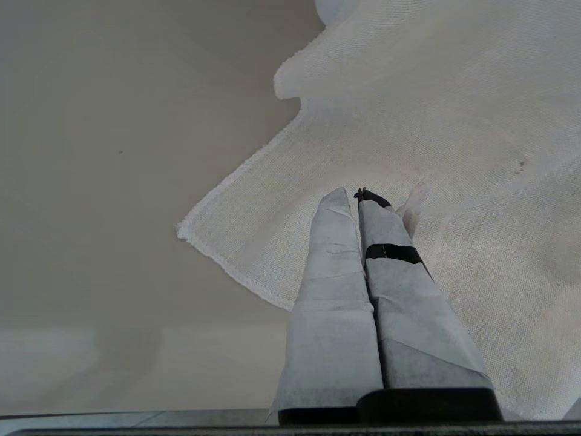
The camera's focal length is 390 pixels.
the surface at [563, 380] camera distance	155 mm.
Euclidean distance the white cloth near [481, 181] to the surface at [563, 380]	93 mm.
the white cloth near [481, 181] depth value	175 mm.
